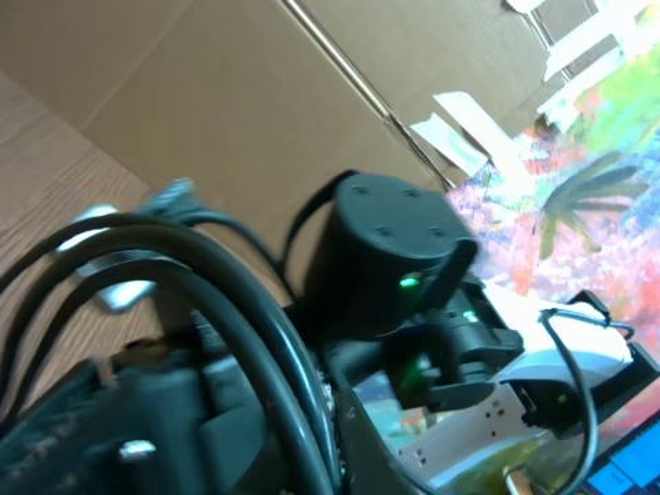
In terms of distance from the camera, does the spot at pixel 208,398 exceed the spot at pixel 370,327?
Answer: no
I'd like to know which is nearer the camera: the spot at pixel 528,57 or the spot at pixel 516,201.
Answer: spot at pixel 528,57
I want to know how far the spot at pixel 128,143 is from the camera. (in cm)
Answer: 86.5
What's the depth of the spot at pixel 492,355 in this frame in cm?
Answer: 25.8
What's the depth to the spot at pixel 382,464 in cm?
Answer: 6.2
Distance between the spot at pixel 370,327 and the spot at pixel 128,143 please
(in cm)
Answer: 81.3
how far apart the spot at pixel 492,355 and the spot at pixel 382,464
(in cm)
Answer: 21.8
